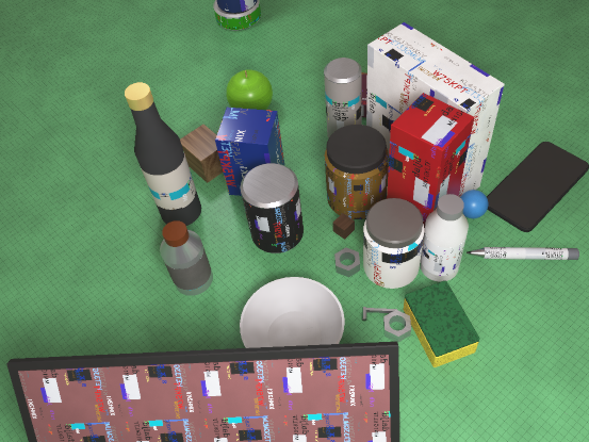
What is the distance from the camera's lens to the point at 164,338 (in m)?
0.815

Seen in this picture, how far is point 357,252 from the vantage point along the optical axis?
0.848 m

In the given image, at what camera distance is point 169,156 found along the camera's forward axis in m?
0.810

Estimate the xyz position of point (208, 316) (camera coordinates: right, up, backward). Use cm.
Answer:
(-11.2, -12.4, -82.8)

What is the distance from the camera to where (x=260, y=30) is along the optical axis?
3.854 ft

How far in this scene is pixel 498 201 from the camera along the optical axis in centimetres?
89.0

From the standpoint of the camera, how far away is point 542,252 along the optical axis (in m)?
0.827

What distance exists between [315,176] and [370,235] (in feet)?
0.706

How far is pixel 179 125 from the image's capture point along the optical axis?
1.044 m

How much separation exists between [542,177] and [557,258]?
0.138 m

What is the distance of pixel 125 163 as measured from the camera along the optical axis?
1003mm

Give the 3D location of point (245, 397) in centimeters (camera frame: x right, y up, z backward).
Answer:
(-4.6, -16.5, -59.4)

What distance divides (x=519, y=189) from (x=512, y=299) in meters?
0.177

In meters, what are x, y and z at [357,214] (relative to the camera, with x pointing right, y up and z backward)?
(0.087, 0.009, -0.885)

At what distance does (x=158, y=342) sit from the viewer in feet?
2.664
